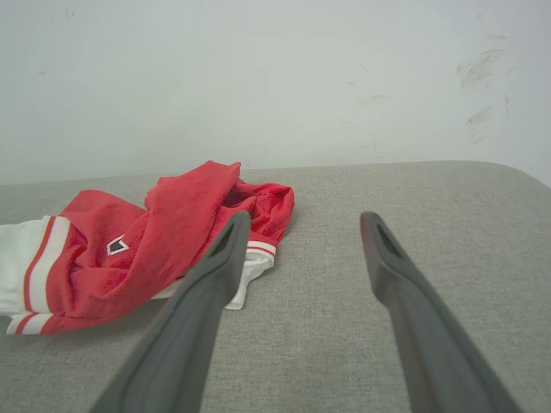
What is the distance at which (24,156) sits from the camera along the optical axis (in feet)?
2.223

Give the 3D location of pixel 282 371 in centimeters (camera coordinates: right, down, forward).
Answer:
(0.5, 10.5, 17.8)

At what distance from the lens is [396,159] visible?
22.90 inches

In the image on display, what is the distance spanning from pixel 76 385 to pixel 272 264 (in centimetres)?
15.2

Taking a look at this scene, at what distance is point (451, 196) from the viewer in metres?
0.322

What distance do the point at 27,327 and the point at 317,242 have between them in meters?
0.222

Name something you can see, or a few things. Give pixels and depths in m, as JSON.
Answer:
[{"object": "pale wall", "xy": [280, 74], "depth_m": 0.524}]

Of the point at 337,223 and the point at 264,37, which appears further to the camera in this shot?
the point at 264,37

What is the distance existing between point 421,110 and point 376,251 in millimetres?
548

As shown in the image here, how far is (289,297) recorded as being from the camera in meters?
0.221

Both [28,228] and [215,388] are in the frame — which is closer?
[215,388]

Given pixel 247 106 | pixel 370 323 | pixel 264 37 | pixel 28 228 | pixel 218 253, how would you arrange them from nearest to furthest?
pixel 218 253
pixel 370 323
pixel 28 228
pixel 264 37
pixel 247 106

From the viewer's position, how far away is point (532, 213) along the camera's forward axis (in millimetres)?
282

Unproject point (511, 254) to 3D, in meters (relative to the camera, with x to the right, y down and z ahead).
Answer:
(0.216, 0.045, 0.234)

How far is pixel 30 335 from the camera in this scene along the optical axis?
0.721 ft

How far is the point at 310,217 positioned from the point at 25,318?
242 mm

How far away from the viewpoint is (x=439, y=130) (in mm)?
539

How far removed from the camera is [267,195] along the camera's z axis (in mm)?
297
